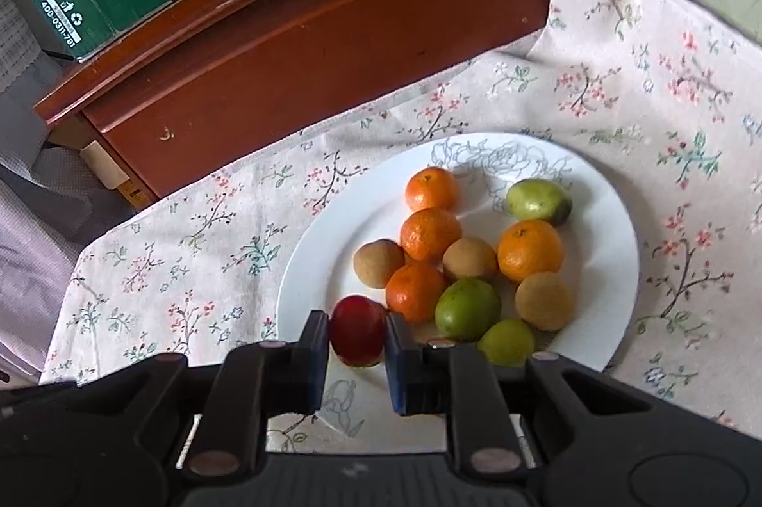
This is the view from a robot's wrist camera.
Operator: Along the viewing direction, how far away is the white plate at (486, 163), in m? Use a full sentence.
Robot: Along the camera's viewing axis, the white plate at (486, 163) is 0.29 metres out.
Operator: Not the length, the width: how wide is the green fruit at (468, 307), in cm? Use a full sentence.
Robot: Width-wise, the green fruit at (468, 307) comes in at 3 centimetres.
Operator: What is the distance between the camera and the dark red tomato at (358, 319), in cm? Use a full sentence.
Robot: The dark red tomato at (358, 319) appears at a camera distance of 14 centimetres.
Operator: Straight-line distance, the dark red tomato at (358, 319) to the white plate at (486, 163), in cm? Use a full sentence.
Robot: A straight line from the dark red tomato at (358, 319) to the white plate at (486, 163) would be 19 centimetres long.
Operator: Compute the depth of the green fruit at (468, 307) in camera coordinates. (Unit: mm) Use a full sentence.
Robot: The green fruit at (468, 307) is at a depth of 210 millimetres.
